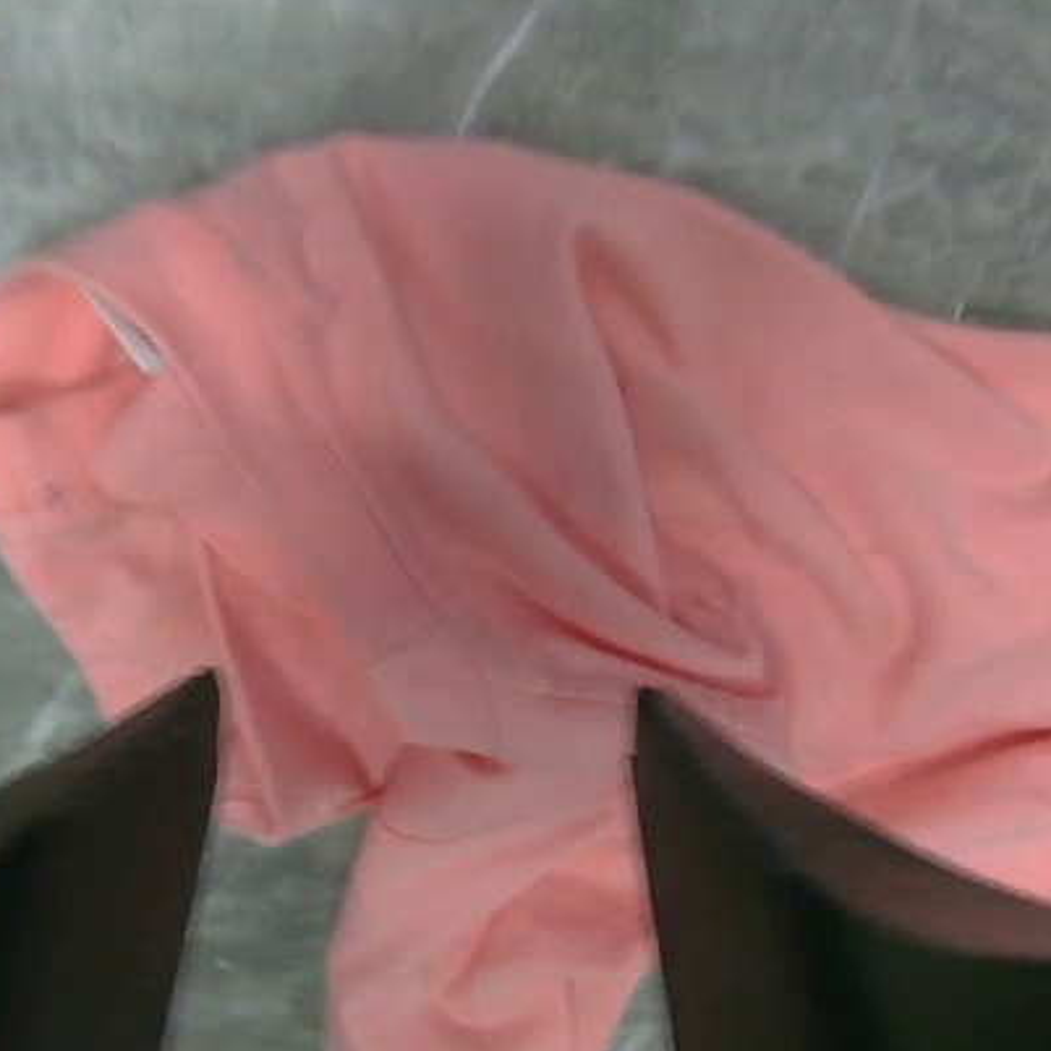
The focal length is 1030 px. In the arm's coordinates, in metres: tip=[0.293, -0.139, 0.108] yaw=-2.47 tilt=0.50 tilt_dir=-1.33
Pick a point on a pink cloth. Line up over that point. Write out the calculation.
Pink cloth: pixel (471, 997)
Where the gripper would land: (364, 525)
Offset right in the picture: about 0.026 m
Offset up in the picture: about -0.146 m
Picture right, in the arm's axes = (cos(yaw), sin(yaw)) = (cos(-2.47), sin(-2.47)) = (-0.783, -0.622)
Picture up, in the arm's axes = (-sin(yaw), cos(yaw)) = (0.622, -0.783)
Move = offset right * picture right + offset up * picture up = 0.026 * (-0.783, -0.622) + (-0.146) * (0.622, -0.783) = (-0.111, 0.098) m
New position = tip + move = (0.293, -0.139) + (-0.111, 0.098) = (0.182, -0.041) m
Length of the move = sqrt((-0.111)^2 + 0.098^2) = 0.148 m
Lined up to begin with (within 0.02 m)? 0.148 >= 0.02, so no
